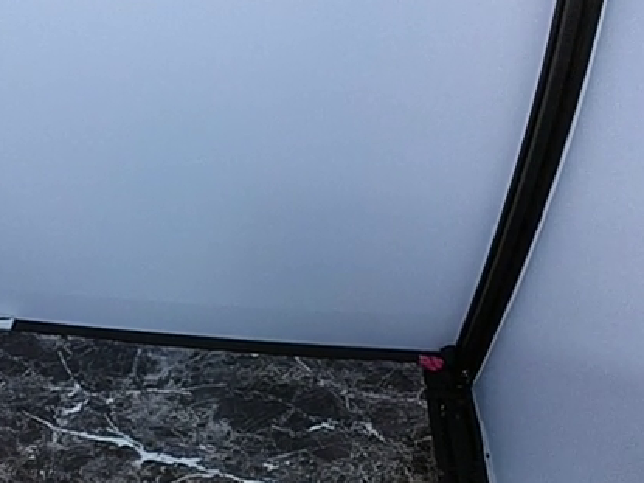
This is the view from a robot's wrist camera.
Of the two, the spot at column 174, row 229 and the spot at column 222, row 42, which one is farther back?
spot at column 174, row 229
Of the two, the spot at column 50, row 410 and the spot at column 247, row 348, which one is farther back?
spot at column 247, row 348
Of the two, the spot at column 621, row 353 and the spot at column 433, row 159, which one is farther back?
spot at column 433, row 159
